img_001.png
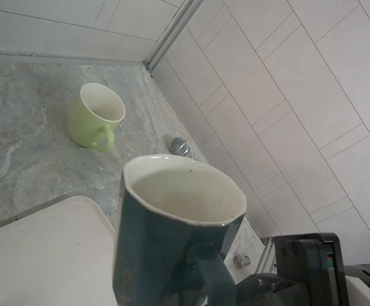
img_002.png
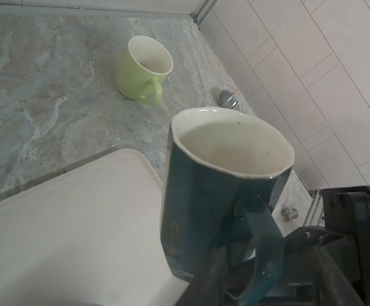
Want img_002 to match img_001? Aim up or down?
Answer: Up.
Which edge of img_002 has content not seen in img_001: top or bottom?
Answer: Bottom.
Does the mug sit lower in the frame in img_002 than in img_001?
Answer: No.
